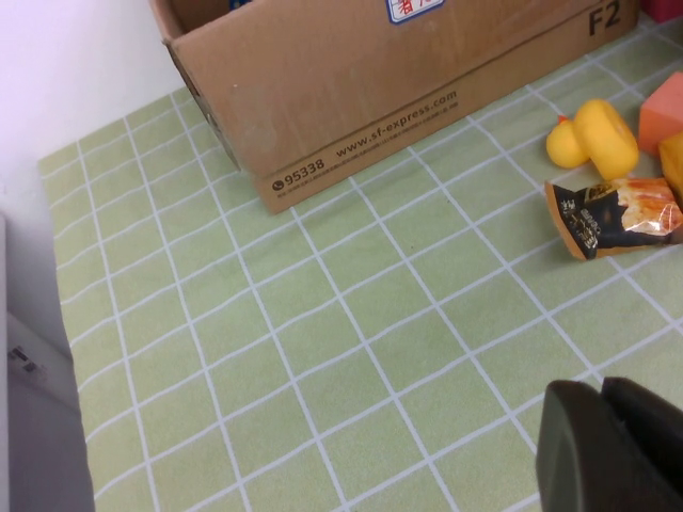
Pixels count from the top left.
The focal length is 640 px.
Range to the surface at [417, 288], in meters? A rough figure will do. 0.40
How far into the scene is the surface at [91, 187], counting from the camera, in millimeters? 569
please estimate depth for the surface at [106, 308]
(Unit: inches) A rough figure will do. 19
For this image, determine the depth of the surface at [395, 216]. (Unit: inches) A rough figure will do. 18
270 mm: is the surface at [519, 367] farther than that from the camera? Yes.
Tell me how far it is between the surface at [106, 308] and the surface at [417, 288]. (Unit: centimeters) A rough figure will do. 23
